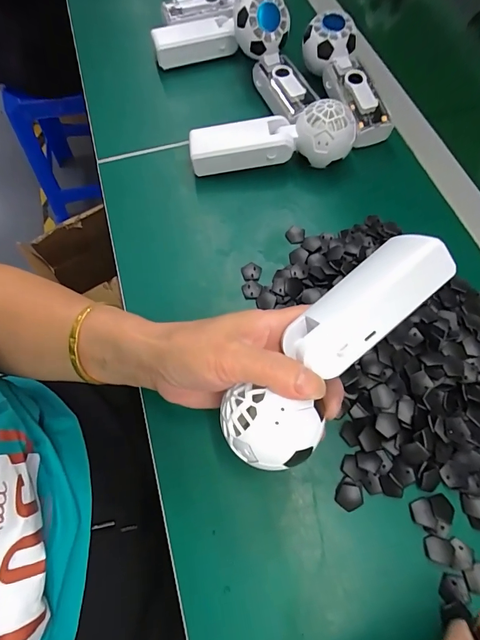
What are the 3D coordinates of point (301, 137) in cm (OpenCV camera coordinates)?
(6.4, -18.9, 36.9)

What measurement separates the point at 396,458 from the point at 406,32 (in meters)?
0.71

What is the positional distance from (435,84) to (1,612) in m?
0.90

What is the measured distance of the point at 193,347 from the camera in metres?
0.21

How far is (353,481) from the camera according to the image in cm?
26.6

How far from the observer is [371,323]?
0.20m

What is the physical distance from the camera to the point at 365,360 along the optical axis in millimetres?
296

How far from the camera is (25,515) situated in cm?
20.6

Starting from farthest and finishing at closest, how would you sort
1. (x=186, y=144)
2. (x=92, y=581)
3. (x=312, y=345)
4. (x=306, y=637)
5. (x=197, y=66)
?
1. (x=197, y=66)
2. (x=186, y=144)
3. (x=92, y=581)
4. (x=306, y=637)
5. (x=312, y=345)

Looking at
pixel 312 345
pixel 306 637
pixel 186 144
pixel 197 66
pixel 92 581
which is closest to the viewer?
pixel 312 345

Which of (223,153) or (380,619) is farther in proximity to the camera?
(223,153)

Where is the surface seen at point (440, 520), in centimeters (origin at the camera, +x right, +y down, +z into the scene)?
(14.4, 14.4, 25.6)

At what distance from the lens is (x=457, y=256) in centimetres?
37.2

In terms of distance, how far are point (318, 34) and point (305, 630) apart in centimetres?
56.9

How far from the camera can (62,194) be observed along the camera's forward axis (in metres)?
1.24

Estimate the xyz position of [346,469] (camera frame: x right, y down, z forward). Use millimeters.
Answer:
(81, 113, 271)

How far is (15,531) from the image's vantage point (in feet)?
0.66

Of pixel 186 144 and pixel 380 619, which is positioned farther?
pixel 186 144

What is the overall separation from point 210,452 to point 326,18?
1.602ft

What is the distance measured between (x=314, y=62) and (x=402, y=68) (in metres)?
0.35

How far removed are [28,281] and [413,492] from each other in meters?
0.33

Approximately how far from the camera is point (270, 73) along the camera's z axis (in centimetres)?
42.6

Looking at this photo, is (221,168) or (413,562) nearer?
(413,562)
